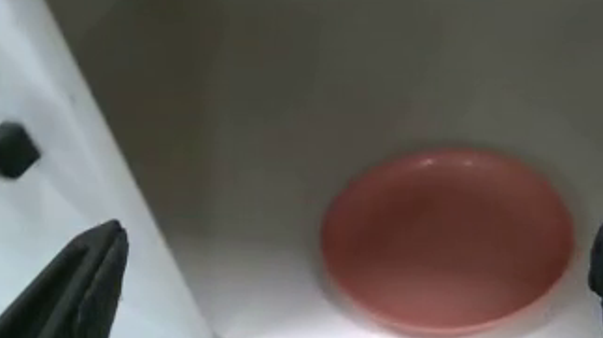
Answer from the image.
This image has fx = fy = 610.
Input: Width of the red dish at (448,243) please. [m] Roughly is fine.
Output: Roughly 0.17 m.
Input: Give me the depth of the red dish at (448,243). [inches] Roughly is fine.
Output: The depth is 17 in.
